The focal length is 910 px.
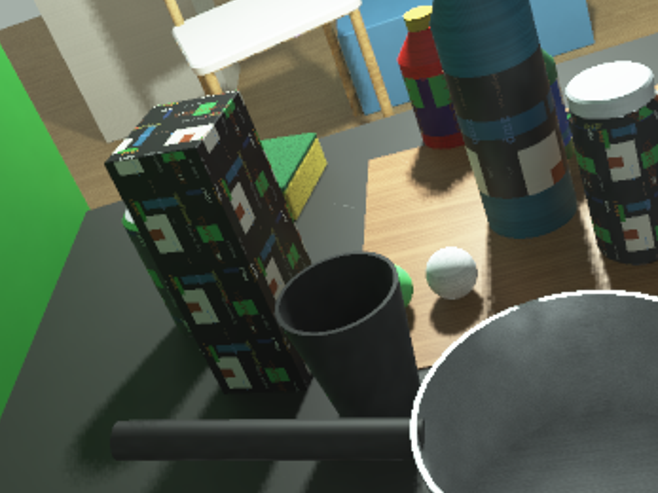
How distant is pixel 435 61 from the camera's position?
857mm

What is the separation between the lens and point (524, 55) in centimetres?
66.4

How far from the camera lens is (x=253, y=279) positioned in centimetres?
63.0

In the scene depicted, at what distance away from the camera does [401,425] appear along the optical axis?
48.8cm

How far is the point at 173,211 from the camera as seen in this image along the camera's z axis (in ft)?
2.008

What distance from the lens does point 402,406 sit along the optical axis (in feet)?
2.016

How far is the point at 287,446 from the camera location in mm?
495
